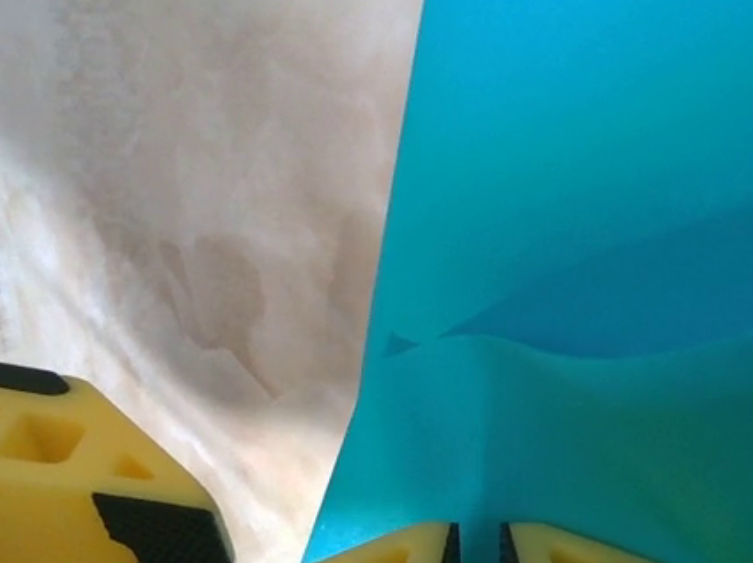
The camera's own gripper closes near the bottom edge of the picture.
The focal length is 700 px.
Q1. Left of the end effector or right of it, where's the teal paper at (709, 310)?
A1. right

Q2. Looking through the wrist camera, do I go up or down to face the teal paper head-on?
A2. up

